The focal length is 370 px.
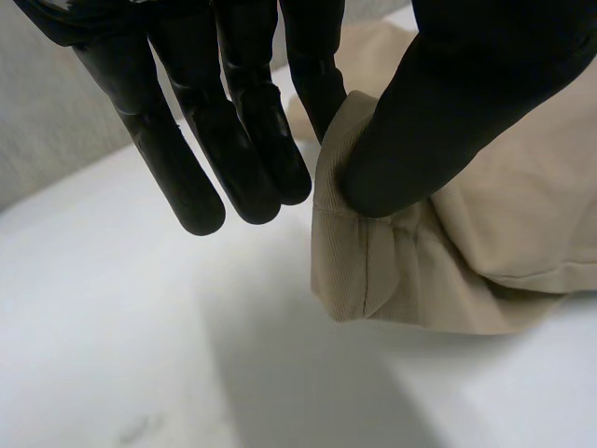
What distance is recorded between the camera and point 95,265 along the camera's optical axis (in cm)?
34.7

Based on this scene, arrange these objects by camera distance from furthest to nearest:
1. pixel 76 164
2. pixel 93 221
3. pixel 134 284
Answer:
pixel 76 164 > pixel 93 221 > pixel 134 284

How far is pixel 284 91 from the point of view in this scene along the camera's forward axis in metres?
0.596

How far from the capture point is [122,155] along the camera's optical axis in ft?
2.030

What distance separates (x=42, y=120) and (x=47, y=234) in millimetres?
253

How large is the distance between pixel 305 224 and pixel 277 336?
0.325 ft

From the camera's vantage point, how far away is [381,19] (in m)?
0.723

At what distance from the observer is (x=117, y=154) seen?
2.096 feet

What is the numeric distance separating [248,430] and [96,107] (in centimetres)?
61.9

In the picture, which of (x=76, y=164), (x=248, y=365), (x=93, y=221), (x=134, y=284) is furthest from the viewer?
(x=76, y=164)

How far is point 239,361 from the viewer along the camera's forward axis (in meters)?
0.207

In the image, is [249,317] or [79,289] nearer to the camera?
[249,317]

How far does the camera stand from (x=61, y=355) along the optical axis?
10.28 inches

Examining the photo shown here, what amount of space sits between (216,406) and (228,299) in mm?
74

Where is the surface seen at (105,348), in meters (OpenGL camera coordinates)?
(-0.133, -0.084, -0.250)

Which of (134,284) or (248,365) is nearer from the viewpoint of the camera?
(248,365)

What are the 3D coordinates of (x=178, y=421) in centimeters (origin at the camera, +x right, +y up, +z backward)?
(-6.3, -10.2, -19.1)

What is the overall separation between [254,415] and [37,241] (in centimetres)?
41.2

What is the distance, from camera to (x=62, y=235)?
43.2 centimetres

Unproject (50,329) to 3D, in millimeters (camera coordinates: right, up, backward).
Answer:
(-200, -82, -292)

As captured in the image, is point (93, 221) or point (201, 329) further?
point (93, 221)

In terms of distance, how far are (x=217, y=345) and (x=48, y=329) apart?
16.9cm

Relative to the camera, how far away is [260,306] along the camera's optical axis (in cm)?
23.5
